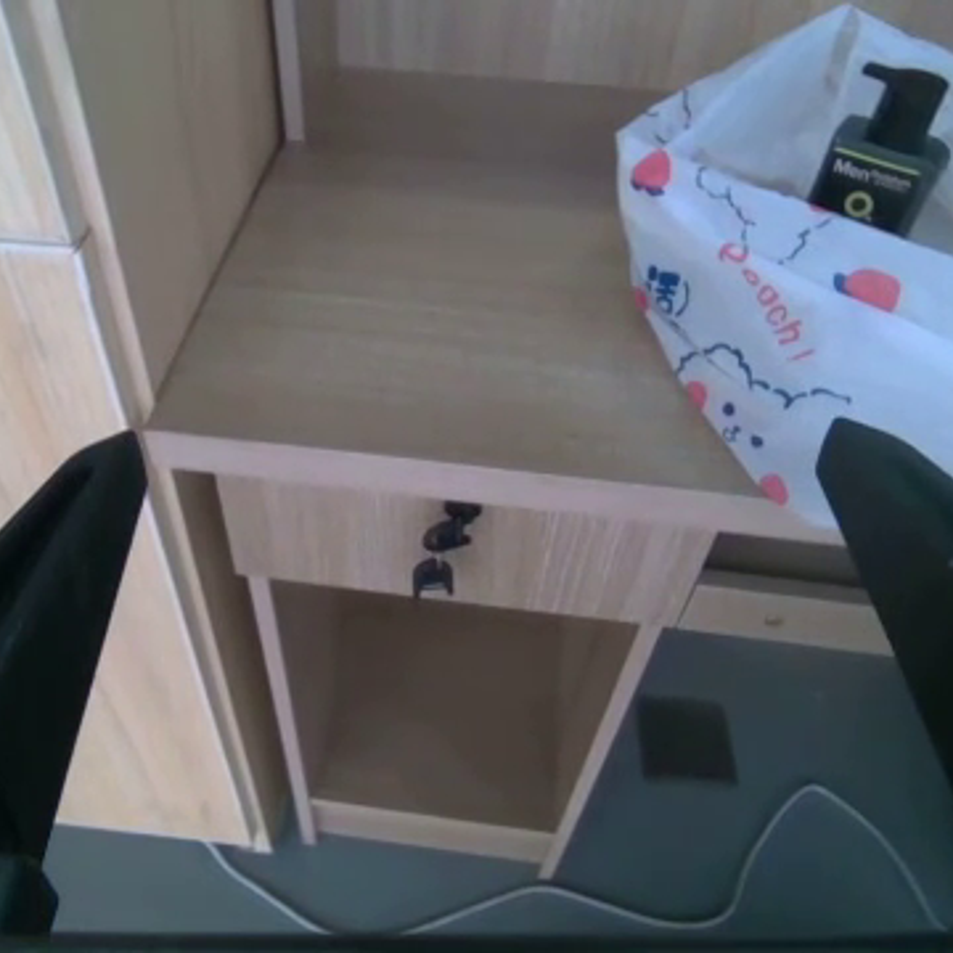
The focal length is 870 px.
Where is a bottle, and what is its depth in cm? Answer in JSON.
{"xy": [888, 160], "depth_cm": 47.3}
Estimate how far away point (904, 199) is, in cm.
48.0
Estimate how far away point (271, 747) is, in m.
0.83
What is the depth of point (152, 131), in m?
0.42
